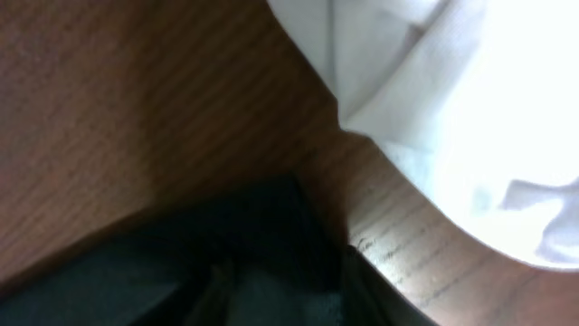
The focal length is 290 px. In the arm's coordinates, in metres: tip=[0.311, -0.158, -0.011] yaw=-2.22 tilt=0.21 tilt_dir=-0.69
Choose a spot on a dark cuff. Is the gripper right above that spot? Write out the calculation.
Dark cuff: pixel (262, 217)
Spot straight below the gripper: (286, 265)
Gap right in the image ≈ -0.007 m
Gap up in the image ≈ 0.017 m
Image right, in the arm's axes = (cos(yaw), sin(yaw)) = (cos(-2.22), sin(-2.22)) = (-0.605, -0.797)
Image up, in the arm's axes = (-sin(yaw), cos(yaw)) = (0.797, -0.605)
Move = gap right × image right + gap up × image up = -0.007 × (-0.605, -0.797) + 0.017 × (0.797, -0.605) = (0.018, -0.005) m
Goal = tip + move = (0.311, -0.158) + (0.018, -0.005) = (0.329, -0.163) m
Length of the move = √(0.018² + (-0.005)²) = 0.019 m
Lined up (within 0.02 m)? 0.019 < 0.02, so yes
